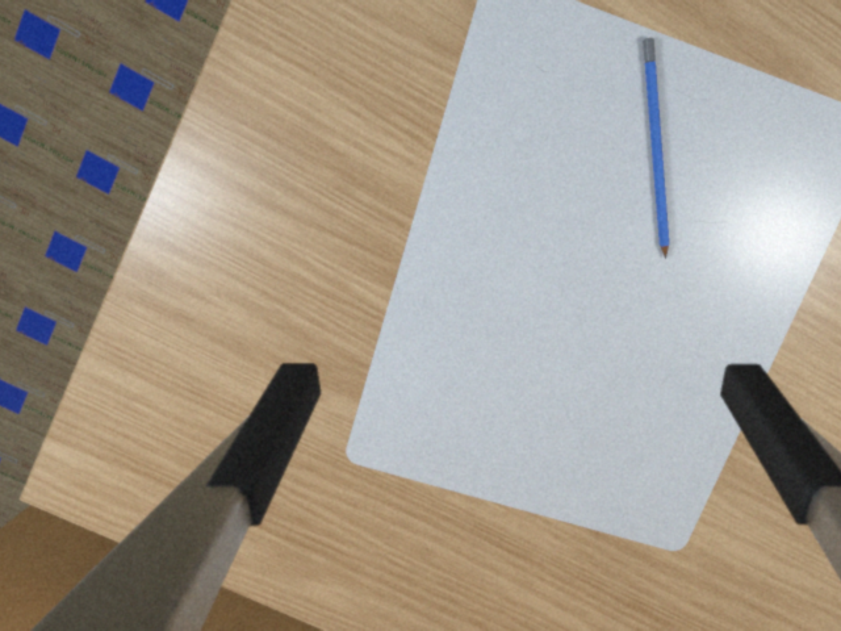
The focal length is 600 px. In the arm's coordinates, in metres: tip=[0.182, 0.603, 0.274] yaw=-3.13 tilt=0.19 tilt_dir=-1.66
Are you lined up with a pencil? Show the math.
Pencil: at (656, 143)
Going straight down, the gripper lands at: (495, 219)
Gap right in the image ≈ 0.107 m
Gap up in the image ≈ 0.052 m
Image right, in the arm's axes = (cos(yaw), sin(yaw)) = (cos(-3.13), sin(-3.13)) = (-1.000, -0.012)
Image up, in the arm's axes = (-sin(yaw), cos(yaw)) = (0.012, -1.000)
Move = gap right * image right + gap up * image up = 0.107 * (-1.000, -0.012) + 0.052 * (0.012, -1.000) = (-0.106, -0.053) m
New position = tip + move = (0.182, 0.603) + (-0.106, -0.053) = (0.076, 0.550) m
Distance to move = sqrt((-0.106)^2 + (-0.053)^2) = 0.119 m
Lined up (within 0.02 m)? 0.119 >= 0.02, so no
